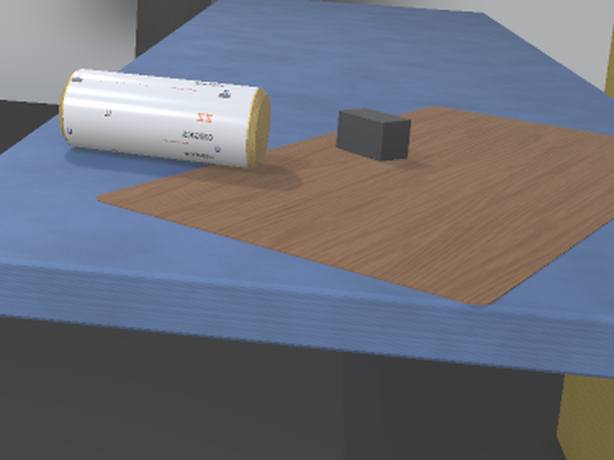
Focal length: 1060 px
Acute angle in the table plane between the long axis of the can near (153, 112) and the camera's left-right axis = 11°
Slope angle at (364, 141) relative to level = 90°
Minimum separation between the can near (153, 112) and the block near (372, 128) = 74 millimeters
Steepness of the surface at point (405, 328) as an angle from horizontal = 90°
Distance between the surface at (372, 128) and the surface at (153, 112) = 161 millimeters
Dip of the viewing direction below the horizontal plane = 17°
